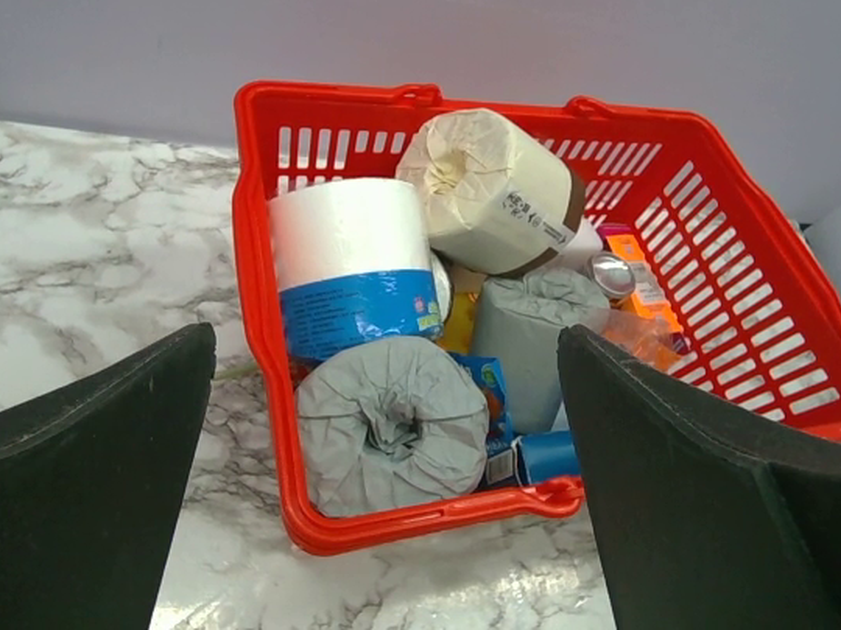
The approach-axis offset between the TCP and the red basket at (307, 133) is 30 cm.
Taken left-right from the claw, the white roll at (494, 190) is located 7 cm right.
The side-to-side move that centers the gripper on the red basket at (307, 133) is 7 cm left.
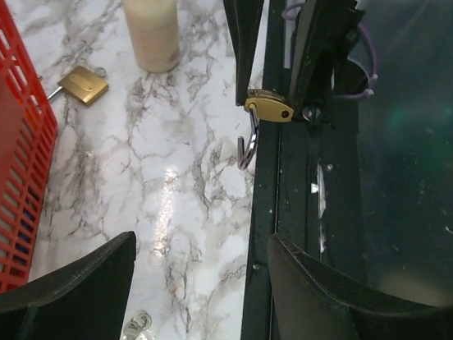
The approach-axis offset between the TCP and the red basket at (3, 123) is 19 cm.
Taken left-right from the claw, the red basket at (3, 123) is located 21 cm left.
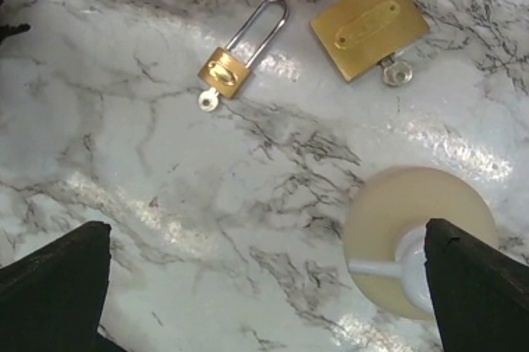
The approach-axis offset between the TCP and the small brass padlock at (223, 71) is 22 cm.
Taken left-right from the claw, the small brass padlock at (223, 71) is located 4 cm left.
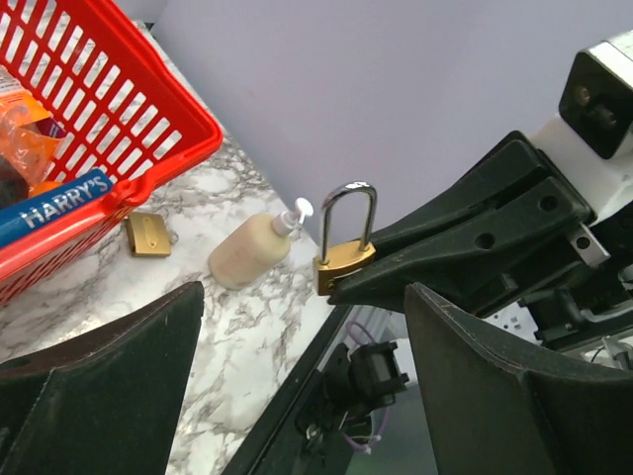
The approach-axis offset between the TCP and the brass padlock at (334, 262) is 3 cm.
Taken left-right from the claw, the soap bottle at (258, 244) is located 8 cm left.
